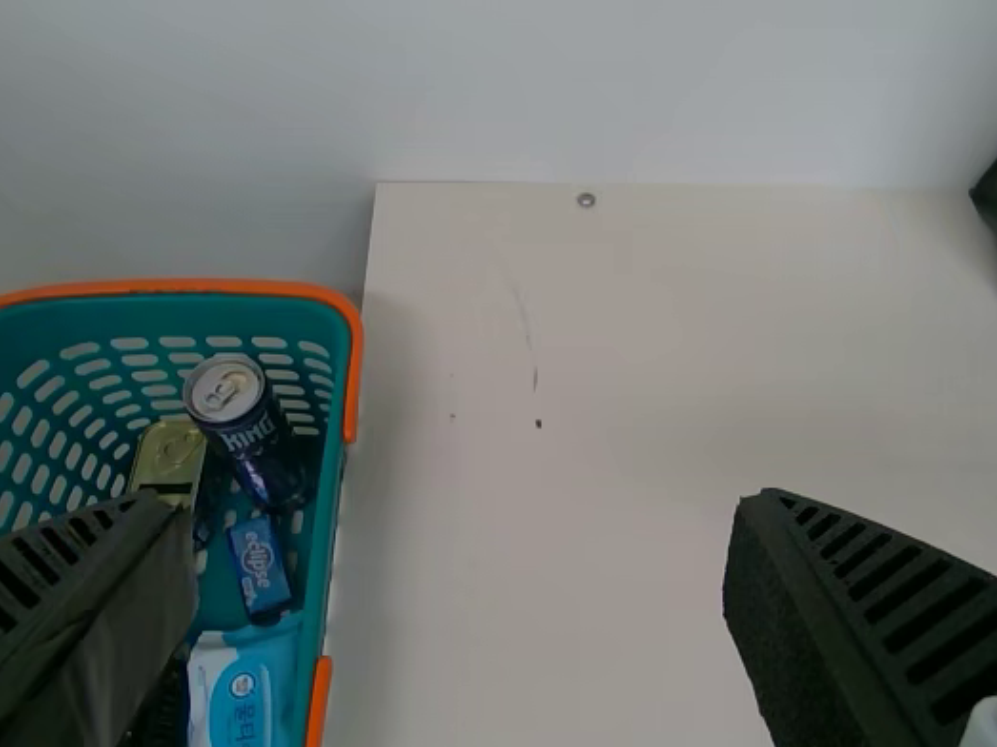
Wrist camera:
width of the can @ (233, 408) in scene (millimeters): 50
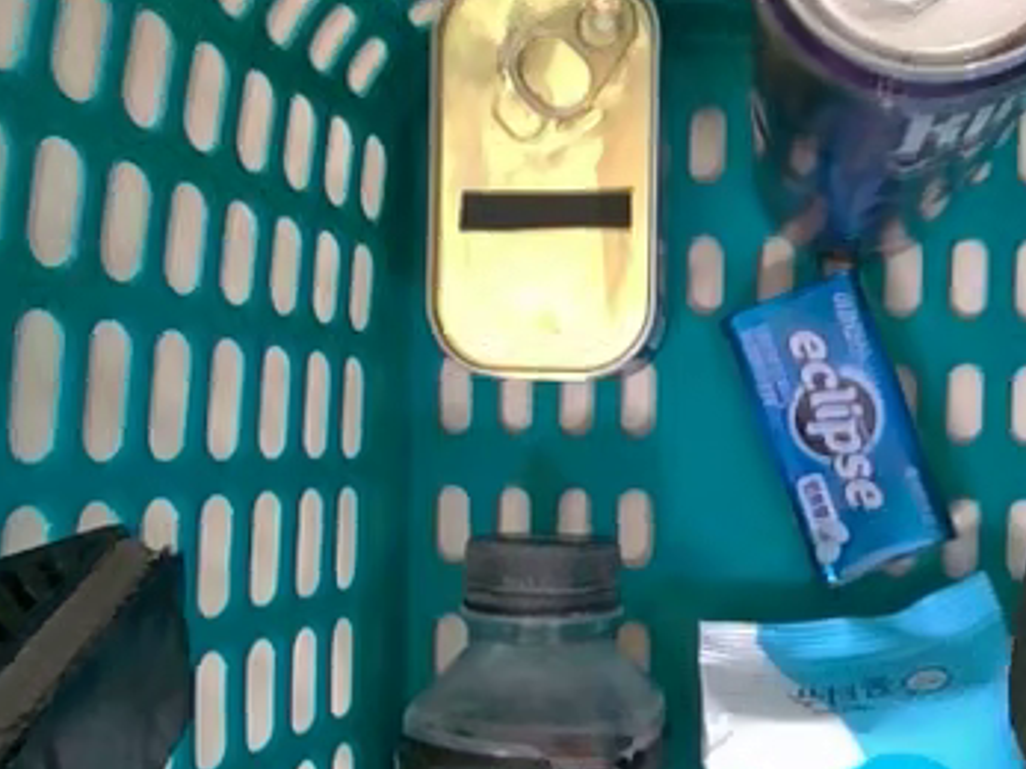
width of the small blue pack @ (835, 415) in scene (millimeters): 37
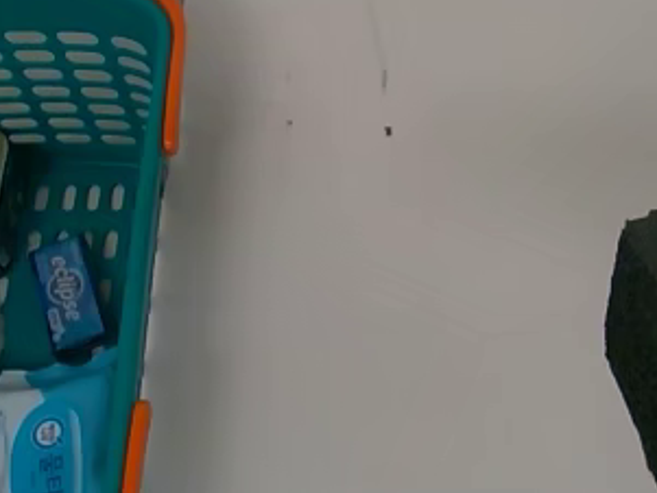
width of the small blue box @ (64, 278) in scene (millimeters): 37
